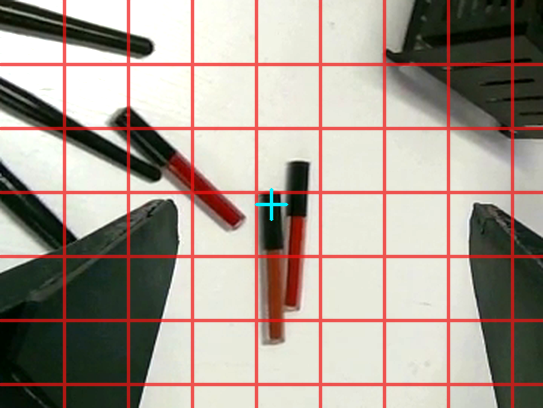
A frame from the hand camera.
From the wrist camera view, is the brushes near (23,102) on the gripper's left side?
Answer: Yep
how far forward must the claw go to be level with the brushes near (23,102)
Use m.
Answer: 0.124 m
